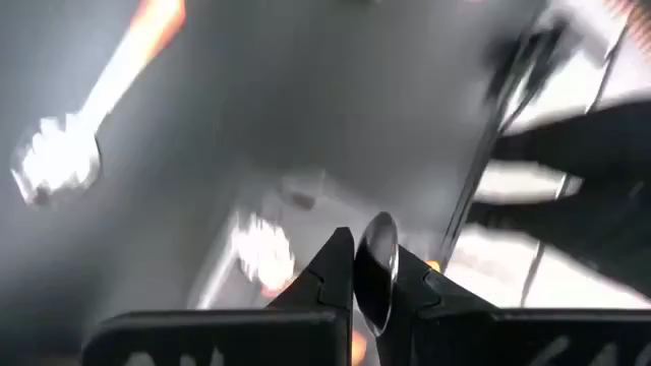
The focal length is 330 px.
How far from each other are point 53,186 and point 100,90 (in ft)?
0.247

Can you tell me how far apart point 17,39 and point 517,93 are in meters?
0.464

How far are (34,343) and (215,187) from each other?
170mm

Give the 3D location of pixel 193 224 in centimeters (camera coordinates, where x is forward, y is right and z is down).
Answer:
(27.4, -11.3, 3.2)

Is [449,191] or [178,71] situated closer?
[178,71]

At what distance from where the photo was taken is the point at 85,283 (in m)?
0.248

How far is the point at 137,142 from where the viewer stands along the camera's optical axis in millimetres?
249

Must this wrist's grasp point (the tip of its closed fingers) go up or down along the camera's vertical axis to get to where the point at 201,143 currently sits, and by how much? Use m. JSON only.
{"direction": "up", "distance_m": 0.054}

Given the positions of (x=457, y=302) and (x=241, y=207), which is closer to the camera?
(x=457, y=302)

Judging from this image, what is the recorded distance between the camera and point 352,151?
32.6cm

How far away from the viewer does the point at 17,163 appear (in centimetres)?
22.1

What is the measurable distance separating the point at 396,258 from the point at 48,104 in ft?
0.865

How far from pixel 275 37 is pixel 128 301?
0.815 feet

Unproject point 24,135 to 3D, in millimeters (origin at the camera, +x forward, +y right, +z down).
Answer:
(221, -206, -34)

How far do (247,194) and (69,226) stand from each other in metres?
0.131

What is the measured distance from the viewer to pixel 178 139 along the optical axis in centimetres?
26.0

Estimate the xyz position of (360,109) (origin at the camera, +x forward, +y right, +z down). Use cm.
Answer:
(32.2, 3.1, -7.5)

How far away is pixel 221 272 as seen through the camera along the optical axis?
0.288 meters

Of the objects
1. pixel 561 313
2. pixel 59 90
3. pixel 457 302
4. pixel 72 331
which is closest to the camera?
pixel 561 313

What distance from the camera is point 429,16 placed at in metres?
0.339

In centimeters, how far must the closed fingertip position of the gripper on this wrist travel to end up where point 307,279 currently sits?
4.2

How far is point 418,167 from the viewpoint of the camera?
1.186 ft

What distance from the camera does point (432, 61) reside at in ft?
1.145

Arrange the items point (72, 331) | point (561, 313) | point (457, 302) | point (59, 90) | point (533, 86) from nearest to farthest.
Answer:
point (561, 313), point (457, 302), point (59, 90), point (72, 331), point (533, 86)

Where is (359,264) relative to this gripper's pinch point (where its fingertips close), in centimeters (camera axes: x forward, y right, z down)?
(-2.0, -0.2, 0.2)

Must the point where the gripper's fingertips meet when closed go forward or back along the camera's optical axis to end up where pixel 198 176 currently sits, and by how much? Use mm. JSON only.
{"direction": "forward", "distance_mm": 160}

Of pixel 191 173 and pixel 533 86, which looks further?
pixel 533 86
